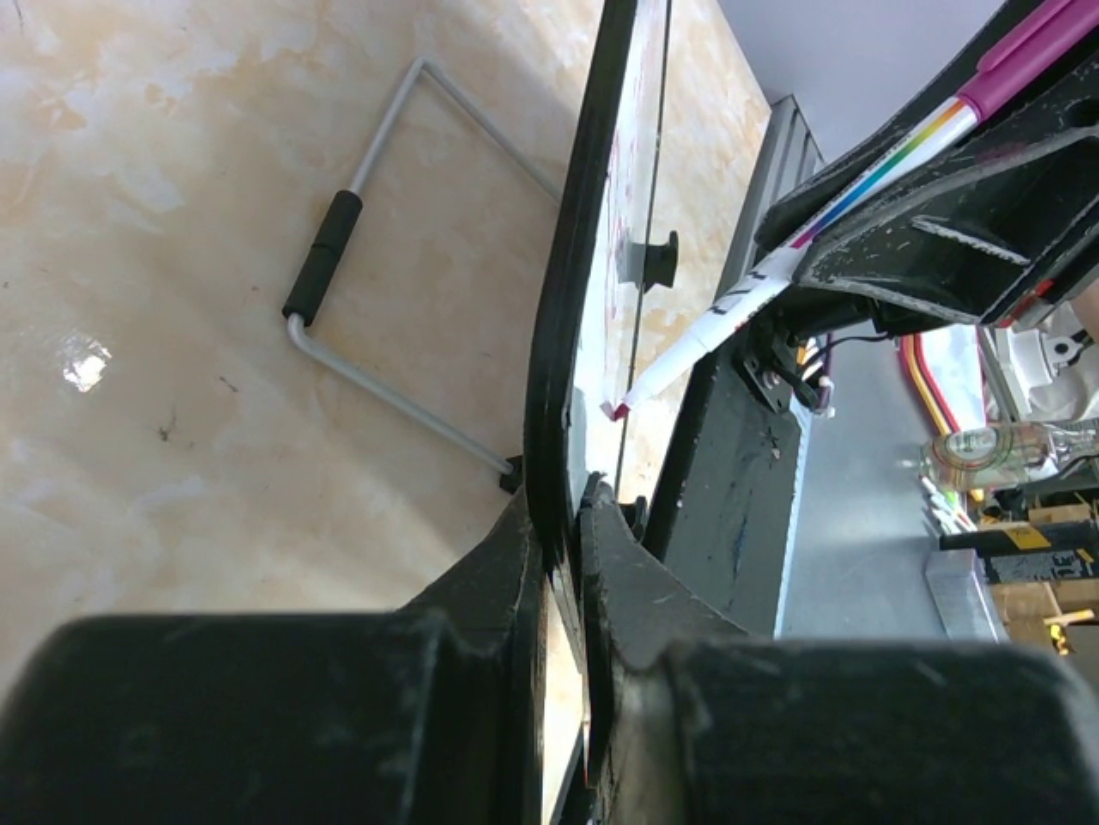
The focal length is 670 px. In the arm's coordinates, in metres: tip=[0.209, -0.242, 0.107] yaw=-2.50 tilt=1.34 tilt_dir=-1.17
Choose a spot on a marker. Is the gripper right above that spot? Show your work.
Marker: pixel (979, 107)
Spot straight below the gripper: (341, 549)
Offset right in the picture ≈ 0.072 m
Offset up in the picture ≈ 0.106 m
Picture right, in the arm's axes = (cos(yaw), sin(yaw)) = (cos(-2.50), sin(-2.50)) = (-0.801, -0.598)
Picture up, in the arm's axes = (-sin(yaw), cos(yaw)) = (0.598, -0.801)
Move = offset right × picture right + offset up × picture up = 0.072 × (-0.801, -0.598) + 0.106 × (0.598, -0.801) = (0.006, -0.128) m
Target = tip + move = (0.209, -0.242) + (0.006, -0.128) = (0.215, -0.370) m
Distance to move = √(0.006² + (-0.128)²) = 0.128 m
Lined up (within 0.02 m)? 0.128 ≥ 0.02, so no
